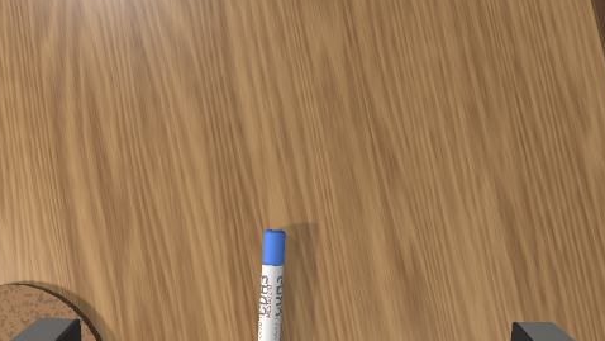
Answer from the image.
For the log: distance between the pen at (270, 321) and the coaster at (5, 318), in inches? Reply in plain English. The segment joining the pen at (270, 321) and the coaster at (5, 318) has a length of 4.8 in.
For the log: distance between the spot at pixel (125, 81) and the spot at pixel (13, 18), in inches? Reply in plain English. The segment joining the spot at pixel (125, 81) and the spot at pixel (13, 18) has a length of 2.6 in.
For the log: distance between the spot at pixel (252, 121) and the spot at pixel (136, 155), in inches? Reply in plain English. The segment joining the spot at pixel (252, 121) and the spot at pixel (136, 155) has a length of 2.1 in.
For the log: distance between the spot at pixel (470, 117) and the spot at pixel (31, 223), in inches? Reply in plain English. The segment joining the spot at pixel (470, 117) and the spot at pixel (31, 223) has a length of 7.7 in.
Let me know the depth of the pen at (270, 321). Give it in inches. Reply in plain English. Relative to the camera, the pen at (270, 321) sits at a depth of 8.5 in.
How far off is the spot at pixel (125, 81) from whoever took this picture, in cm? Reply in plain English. Seen from the camera, the spot at pixel (125, 81) lies at a depth of 24.4 cm.
